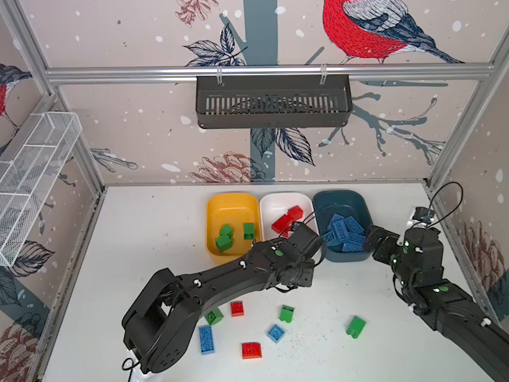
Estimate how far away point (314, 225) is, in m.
1.033
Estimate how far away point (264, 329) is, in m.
0.898
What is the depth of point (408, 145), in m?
1.167
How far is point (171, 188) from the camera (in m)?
1.257
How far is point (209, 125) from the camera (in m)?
0.937
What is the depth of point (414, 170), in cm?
123.8
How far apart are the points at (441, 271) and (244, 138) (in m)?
0.718
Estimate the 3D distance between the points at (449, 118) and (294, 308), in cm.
75.3
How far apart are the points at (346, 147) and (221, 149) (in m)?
0.418
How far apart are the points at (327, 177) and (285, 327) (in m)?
0.591
